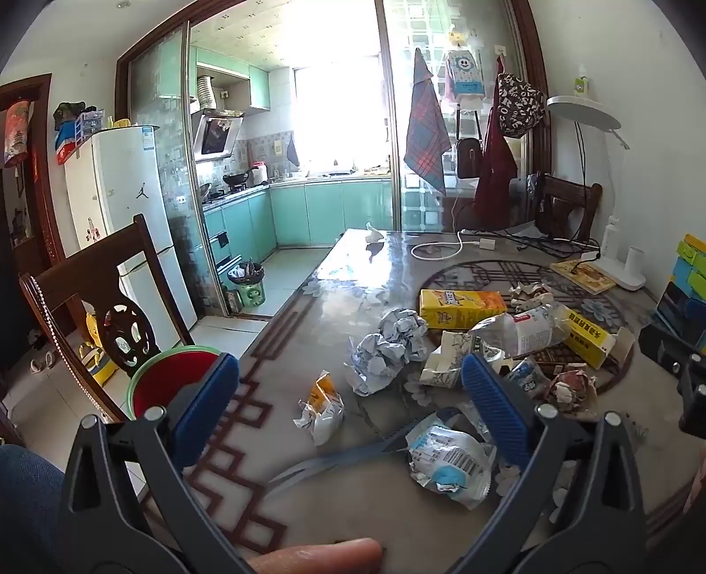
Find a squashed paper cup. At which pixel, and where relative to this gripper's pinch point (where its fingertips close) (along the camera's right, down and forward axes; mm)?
[450, 360], offset (115, 62, 160)

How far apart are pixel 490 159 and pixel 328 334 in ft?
3.420

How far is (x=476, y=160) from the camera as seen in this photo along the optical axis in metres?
1.045

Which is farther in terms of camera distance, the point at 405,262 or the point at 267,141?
the point at 267,141

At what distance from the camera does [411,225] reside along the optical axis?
4.393ft

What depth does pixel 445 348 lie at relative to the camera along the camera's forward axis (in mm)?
293

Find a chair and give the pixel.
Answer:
(88,283)

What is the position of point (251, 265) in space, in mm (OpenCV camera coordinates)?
(-762, -88, 1961)

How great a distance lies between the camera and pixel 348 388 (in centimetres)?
30.2

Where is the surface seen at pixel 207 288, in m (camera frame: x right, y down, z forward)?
(-1.078, 0.088, 1.821)

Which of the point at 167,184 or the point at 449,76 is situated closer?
the point at 449,76

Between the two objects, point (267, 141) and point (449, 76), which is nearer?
point (449, 76)

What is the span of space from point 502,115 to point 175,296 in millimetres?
2114

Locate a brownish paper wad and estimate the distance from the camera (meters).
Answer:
(569, 389), 0.191 meters

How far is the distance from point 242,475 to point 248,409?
9.0 cm

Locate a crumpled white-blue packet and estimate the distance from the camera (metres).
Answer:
(450, 459), 0.173 metres

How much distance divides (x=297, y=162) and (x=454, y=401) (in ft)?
11.033

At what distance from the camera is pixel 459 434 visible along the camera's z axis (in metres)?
0.195

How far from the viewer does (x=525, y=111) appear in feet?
2.544

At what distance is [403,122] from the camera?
1.103m

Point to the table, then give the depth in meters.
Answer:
(283, 336), 0.402 meters

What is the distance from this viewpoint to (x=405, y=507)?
164mm

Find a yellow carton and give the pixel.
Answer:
(461, 308)
